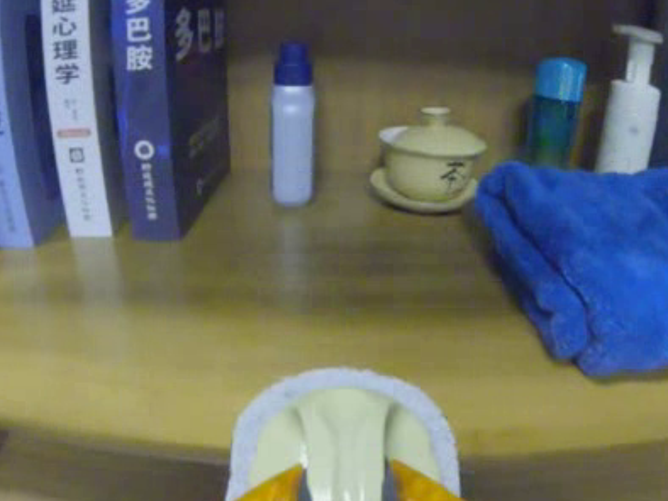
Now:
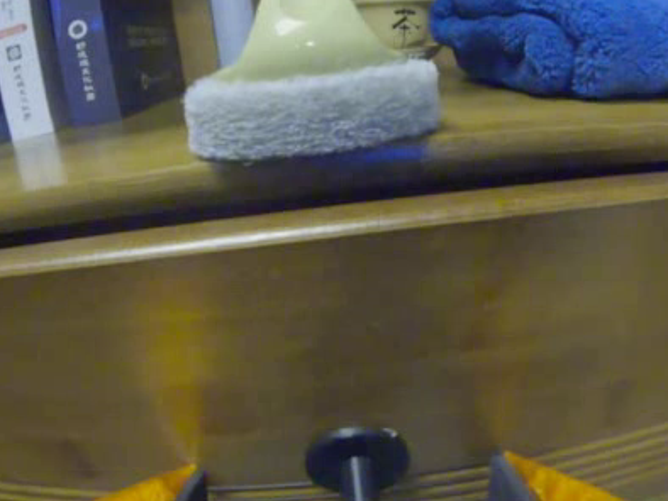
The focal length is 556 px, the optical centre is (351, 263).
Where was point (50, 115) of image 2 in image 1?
[109, 220]
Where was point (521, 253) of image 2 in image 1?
out of view
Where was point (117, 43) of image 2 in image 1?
[180, 162]
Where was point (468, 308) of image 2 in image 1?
out of view
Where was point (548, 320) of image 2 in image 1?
out of view
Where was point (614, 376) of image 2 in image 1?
out of view
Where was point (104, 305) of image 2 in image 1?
out of view
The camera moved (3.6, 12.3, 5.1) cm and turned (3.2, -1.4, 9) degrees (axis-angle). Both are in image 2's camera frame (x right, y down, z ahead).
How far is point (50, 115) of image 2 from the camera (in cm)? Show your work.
In image 1: (109, 220)
Lens distortion: too large to triangulate
Depth: about 31.5 cm
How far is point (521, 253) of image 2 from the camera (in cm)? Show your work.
In image 1: out of view, so can't triangulate
Depth: about 12.2 cm
